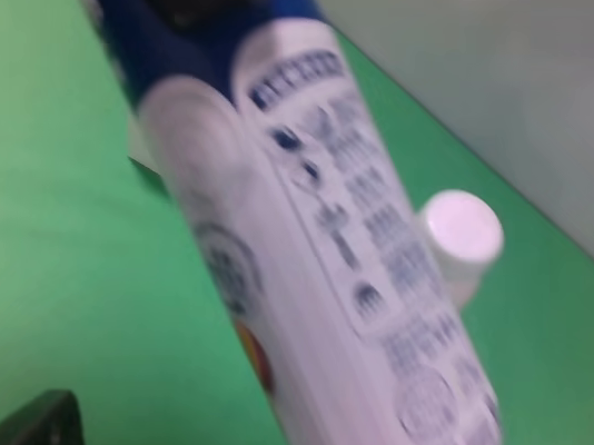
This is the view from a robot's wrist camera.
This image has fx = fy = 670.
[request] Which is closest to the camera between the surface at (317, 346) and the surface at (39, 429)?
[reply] the surface at (39, 429)
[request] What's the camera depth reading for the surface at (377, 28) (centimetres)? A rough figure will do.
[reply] ~53 cm
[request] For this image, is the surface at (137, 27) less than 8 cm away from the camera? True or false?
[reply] false
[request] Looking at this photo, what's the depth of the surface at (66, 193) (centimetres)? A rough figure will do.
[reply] ~44 cm
